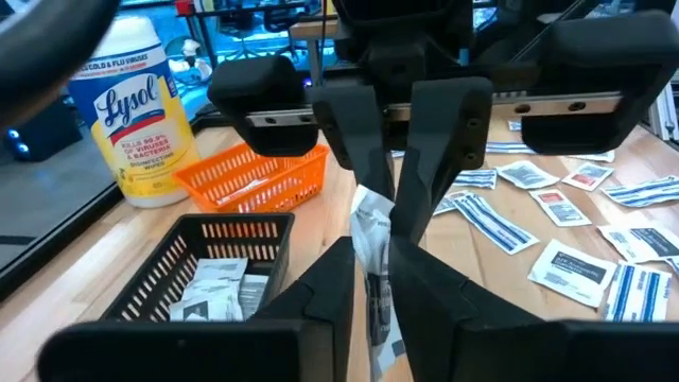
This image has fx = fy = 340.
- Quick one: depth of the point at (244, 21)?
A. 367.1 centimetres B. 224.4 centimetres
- A
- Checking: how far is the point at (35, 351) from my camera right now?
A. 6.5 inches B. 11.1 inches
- B
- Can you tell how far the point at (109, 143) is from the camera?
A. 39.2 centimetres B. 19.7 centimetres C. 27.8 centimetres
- A
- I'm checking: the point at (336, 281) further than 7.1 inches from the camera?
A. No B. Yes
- A
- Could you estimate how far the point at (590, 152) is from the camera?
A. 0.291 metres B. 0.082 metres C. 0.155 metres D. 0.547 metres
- C
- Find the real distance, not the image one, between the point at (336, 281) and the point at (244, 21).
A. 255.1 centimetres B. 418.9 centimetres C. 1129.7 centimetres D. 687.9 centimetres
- B
